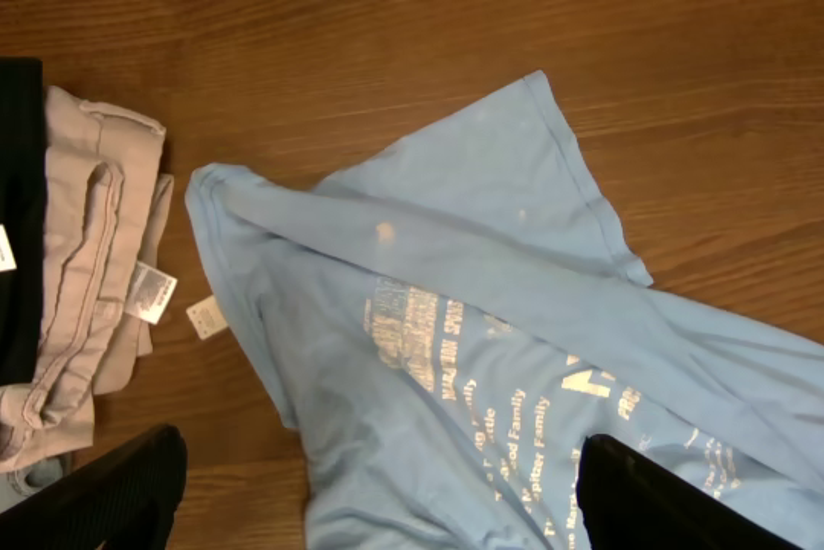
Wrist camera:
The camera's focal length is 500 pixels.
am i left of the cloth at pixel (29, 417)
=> No.
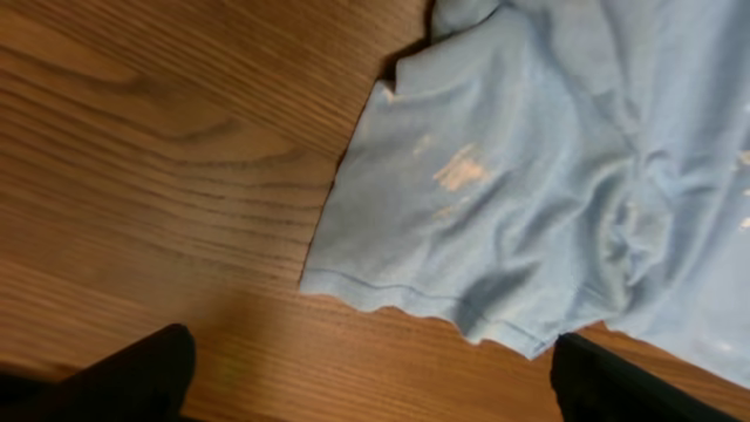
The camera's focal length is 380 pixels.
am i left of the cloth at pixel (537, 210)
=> Yes.
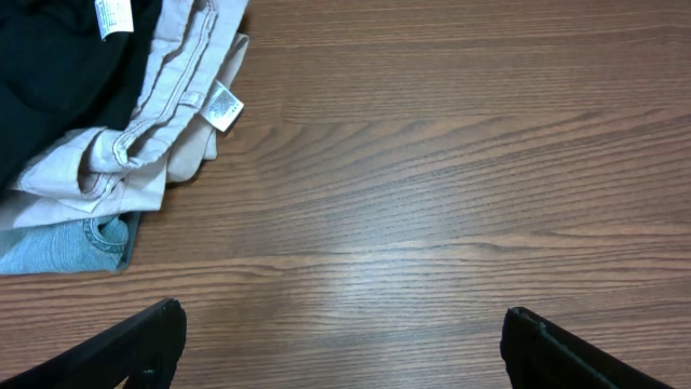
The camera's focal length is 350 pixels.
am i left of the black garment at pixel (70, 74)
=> No.
